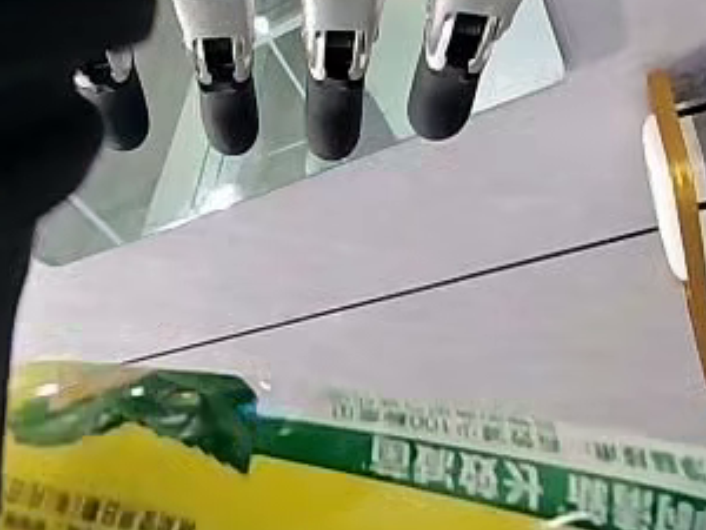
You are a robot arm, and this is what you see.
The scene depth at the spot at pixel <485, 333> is 33.3 inches.
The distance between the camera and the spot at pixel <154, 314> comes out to 33.7 inches.
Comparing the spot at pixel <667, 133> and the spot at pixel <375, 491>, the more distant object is the spot at pixel <667, 133>.
